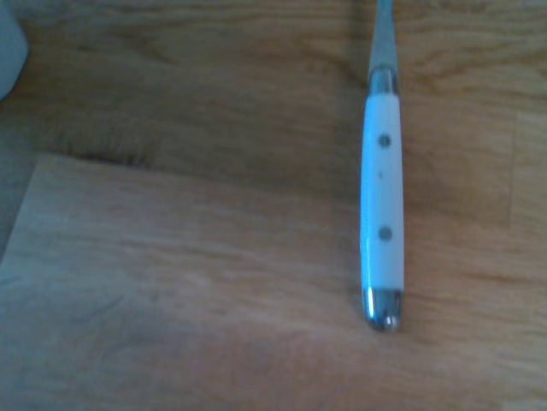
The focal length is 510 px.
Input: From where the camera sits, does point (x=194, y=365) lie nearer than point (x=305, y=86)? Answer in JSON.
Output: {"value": true}
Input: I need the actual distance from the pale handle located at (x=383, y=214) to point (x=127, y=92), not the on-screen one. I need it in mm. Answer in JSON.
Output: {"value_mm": 117}
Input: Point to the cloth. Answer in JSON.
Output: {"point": null}
